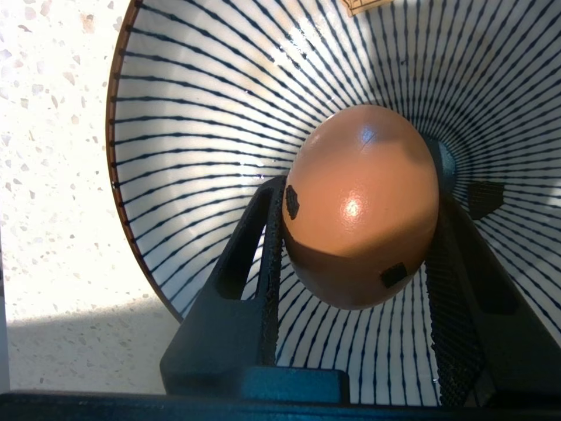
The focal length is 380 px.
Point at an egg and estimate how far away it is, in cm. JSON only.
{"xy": [361, 185], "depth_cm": 8.5}
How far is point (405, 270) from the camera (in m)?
0.096
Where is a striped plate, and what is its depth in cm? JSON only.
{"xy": [543, 83], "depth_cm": 11.2}
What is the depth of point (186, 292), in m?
0.131
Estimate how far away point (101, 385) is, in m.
0.194
